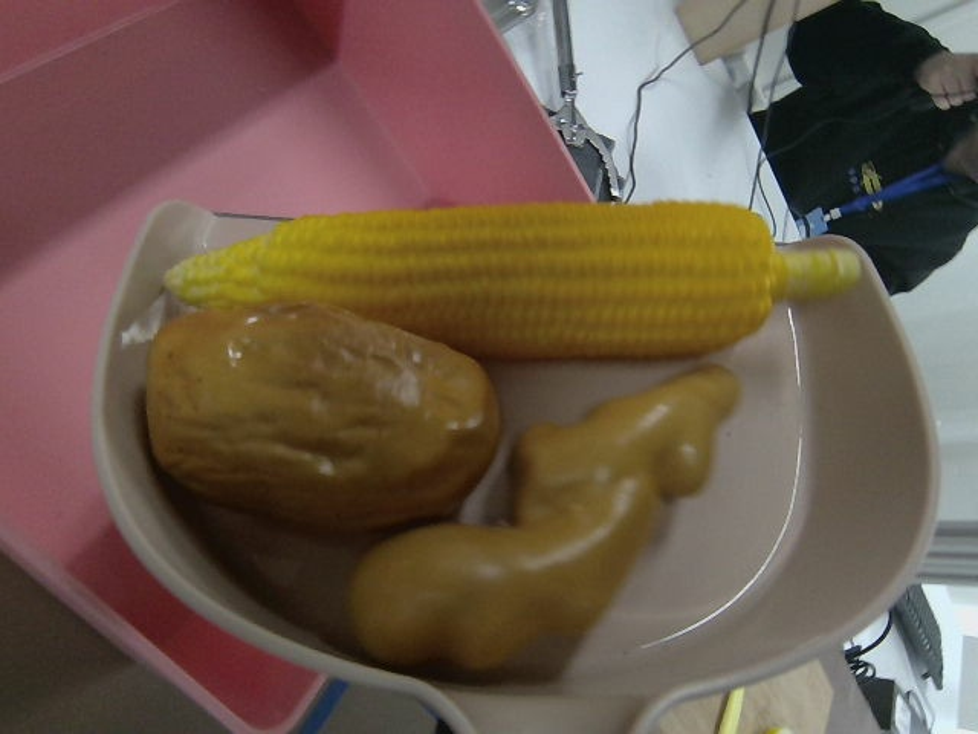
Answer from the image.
An arm moving in from the image's left side grabs the first object it reaches horizontally. Which is it, the corn or the tan ginger root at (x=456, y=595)? -> the tan ginger root
Viewed from the camera, which direction does the corn move if it trades places with the tan ginger root: left or right? -> left
If the picture were mirrored top-to-bottom, would the corn then sit nearer the top edge than the tan ginger root? -> no
